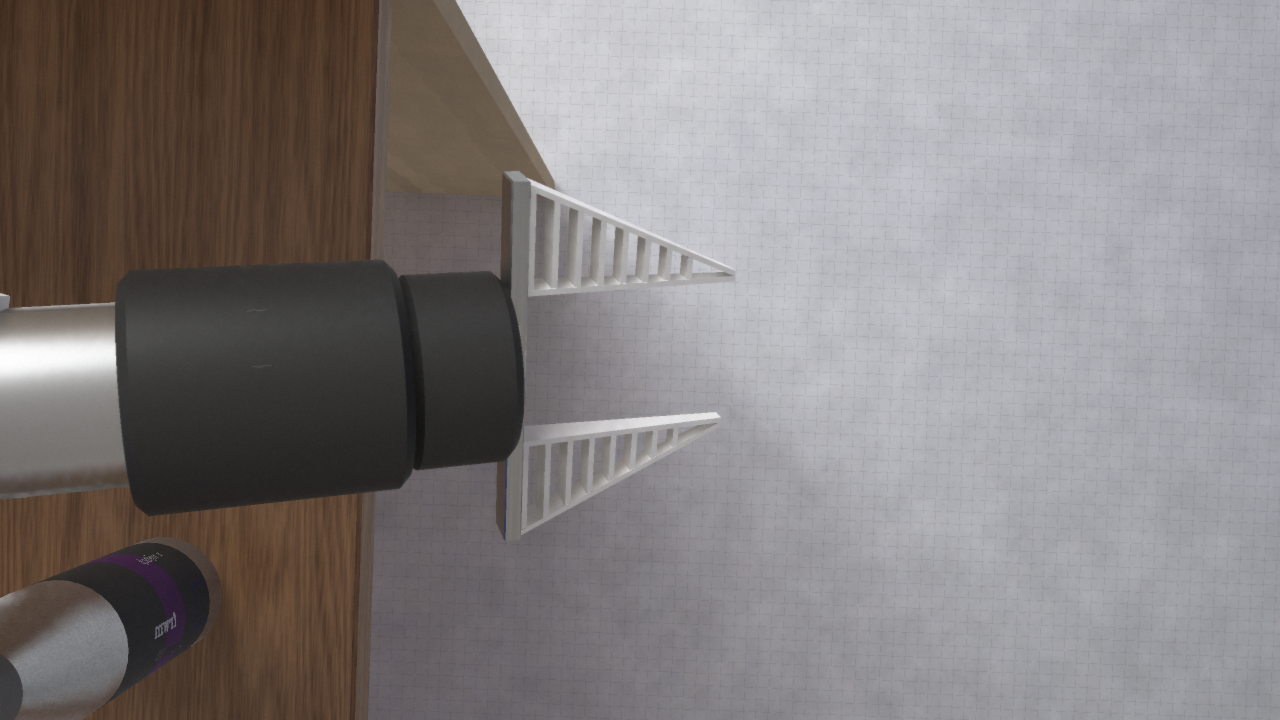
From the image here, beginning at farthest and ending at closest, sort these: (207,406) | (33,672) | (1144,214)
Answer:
(1144,214), (33,672), (207,406)

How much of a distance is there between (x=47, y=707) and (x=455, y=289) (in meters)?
0.21

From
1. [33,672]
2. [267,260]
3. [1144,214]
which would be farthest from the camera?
[1144,214]

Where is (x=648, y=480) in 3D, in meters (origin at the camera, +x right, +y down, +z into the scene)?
(0.011, 0.149, 1.407)

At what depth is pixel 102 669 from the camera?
40.9 centimetres

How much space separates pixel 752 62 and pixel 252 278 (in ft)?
3.79

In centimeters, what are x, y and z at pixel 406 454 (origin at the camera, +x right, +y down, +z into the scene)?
(-6.8, 2.7, 33.0)

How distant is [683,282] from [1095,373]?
116.7 centimetres

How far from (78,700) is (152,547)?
104 millimetres

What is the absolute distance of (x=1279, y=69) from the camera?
139.8 centimetres

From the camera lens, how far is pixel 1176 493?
4.612 feet

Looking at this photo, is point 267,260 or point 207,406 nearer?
point 207,406

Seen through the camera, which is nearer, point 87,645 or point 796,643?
point 87,645

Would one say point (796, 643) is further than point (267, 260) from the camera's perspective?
Yes

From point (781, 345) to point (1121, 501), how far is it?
18.22 inches

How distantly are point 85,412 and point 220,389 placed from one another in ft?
0.12

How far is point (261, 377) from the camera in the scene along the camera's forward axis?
30.8cm

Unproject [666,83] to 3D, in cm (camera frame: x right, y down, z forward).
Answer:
(3.3, -34.0, 140.0)

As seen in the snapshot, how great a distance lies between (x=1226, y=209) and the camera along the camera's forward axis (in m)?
1.40

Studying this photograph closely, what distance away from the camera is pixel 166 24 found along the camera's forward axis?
51.8 cm

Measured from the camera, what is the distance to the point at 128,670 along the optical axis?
0.43m

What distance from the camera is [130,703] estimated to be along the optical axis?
1.715 feet

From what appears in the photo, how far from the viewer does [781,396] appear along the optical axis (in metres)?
1.41
